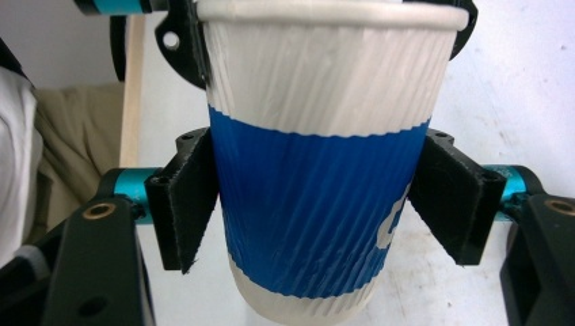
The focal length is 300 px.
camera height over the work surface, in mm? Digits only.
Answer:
200
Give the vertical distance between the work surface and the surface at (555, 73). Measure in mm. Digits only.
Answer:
0
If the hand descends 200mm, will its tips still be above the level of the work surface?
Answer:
nope
